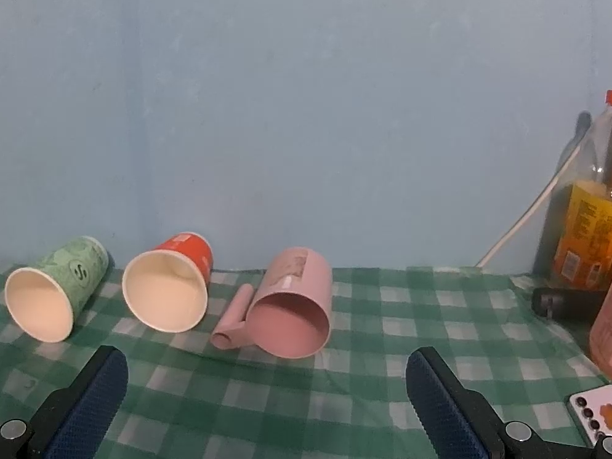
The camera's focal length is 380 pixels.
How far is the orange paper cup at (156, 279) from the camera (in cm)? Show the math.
Physical size ~ 8.6 cm
Opposite edges: (123, 275), (206, 285)
Size in the image = sqrt((206 - 123)**2 + (285 - 275)**2) = 84 px
Distance = focal length * physical size / size in the image = 380 * 8.6 / 84 = 38.9 cm
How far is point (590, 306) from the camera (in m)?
0.331
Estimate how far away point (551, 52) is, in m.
0.310
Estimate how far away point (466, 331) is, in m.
0.359
